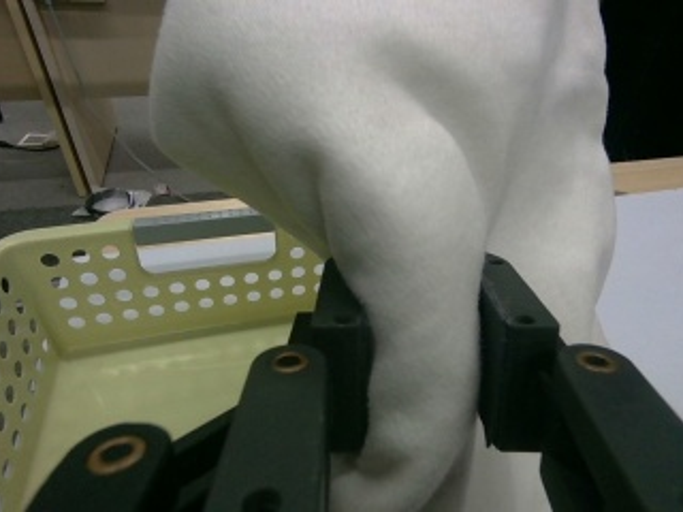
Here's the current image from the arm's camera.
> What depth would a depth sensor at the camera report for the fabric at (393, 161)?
7.4 cm
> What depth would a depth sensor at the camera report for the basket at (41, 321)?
27.5 cm
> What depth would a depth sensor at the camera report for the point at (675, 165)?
58.9 cm
